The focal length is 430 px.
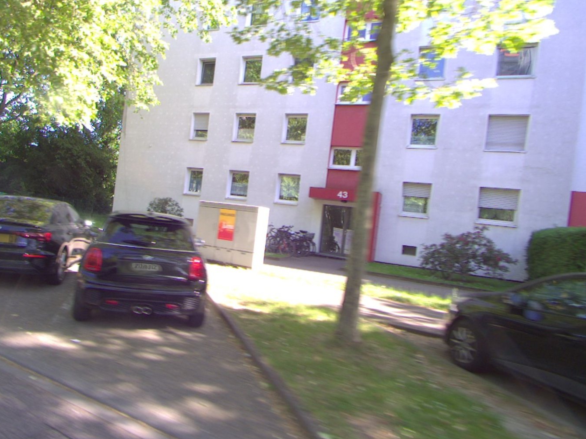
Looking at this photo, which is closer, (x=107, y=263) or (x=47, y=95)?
(x=107, y=263)

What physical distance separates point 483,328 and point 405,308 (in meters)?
3.51

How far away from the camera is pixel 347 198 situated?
18.5 m

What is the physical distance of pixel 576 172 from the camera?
1707cm

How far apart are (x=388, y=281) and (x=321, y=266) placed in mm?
2725

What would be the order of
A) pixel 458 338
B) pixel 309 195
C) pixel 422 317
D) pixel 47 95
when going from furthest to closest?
pixel 309 195
pixel 47 95
pixel 422 317
pixel 458 338

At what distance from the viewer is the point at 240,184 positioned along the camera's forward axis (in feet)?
70.5

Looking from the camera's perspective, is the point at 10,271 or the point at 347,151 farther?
the point at 347,151

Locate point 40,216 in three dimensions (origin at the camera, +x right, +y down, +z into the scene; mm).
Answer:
(-4150, -46, 6720)

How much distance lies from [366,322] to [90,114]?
9.66 m

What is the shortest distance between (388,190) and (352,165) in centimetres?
200

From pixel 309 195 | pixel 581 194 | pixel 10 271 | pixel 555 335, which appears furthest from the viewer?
pixel 309 195

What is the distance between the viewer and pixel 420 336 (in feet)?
23.2

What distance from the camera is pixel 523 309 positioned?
5.01 meters

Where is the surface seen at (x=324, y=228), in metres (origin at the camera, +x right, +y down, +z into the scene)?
(1.40, 0.42, 20.12)

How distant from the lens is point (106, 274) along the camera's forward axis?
5021 millimetres

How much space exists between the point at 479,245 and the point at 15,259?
14390 millimetres

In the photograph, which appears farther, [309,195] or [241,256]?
[309,195]

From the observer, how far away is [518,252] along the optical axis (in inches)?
681

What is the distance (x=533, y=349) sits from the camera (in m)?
4.84

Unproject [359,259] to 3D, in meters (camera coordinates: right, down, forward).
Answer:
(0.77, 0.45, 5.18)

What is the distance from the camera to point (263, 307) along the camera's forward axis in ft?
23.6

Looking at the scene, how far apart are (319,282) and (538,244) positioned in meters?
8.36
